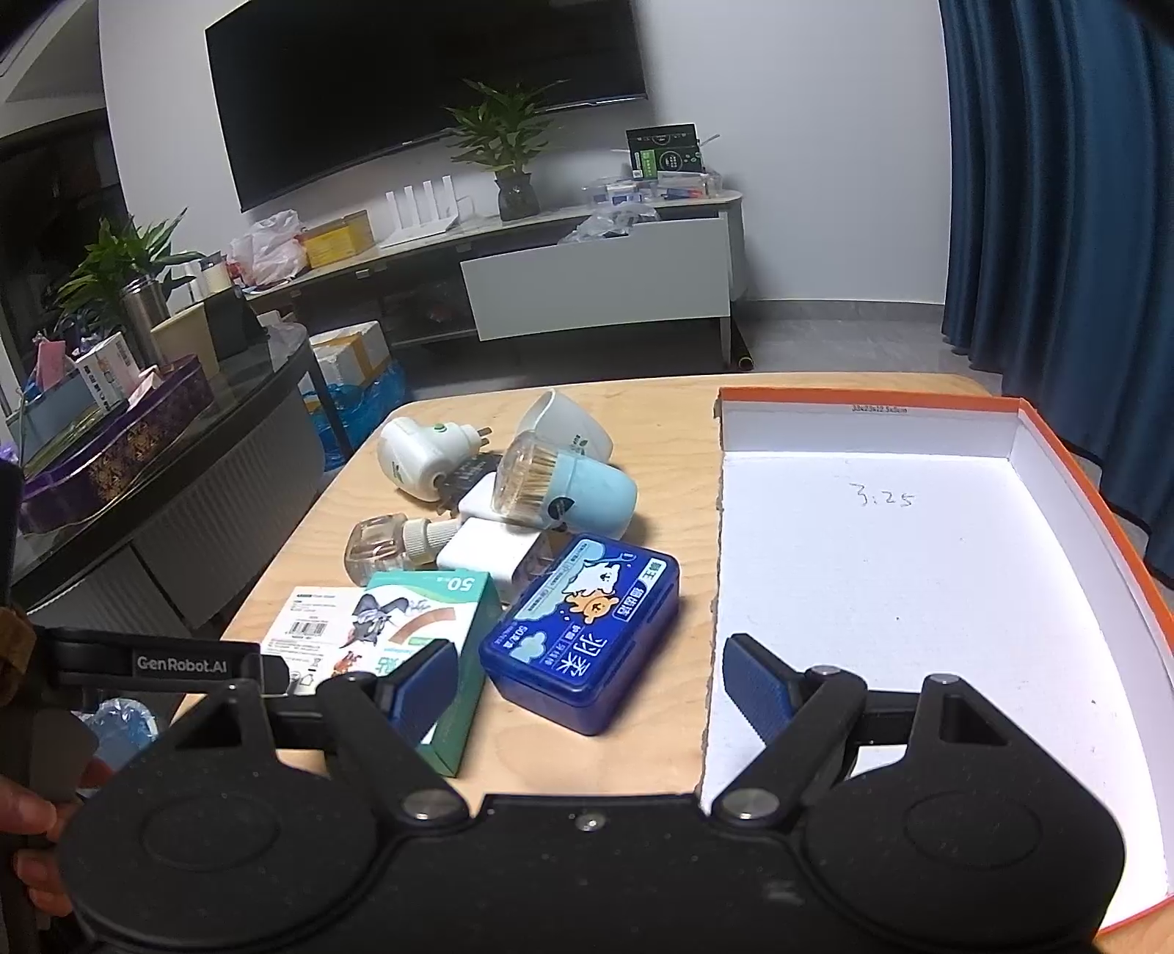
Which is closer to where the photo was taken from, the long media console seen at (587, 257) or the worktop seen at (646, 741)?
worktop
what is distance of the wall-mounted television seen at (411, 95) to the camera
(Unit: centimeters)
116.5
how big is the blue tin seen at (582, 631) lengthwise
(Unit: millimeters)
91
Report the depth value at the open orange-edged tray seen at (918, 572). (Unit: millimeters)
254
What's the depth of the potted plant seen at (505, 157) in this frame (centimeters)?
117.0
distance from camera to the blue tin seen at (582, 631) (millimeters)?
226
